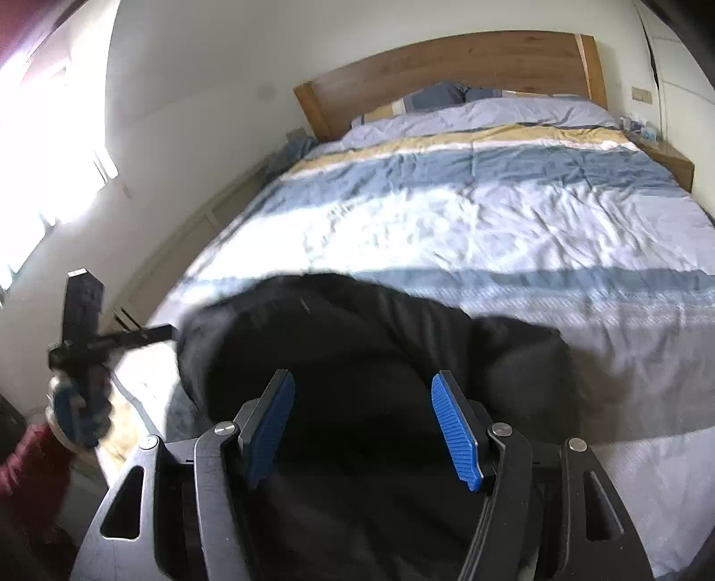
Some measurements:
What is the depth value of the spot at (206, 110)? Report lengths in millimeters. 1248 mm
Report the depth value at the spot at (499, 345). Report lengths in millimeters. 218 mm
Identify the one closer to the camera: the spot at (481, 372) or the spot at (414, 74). The spot at (481, 372)
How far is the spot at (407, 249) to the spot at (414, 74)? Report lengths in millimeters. 1350 mm
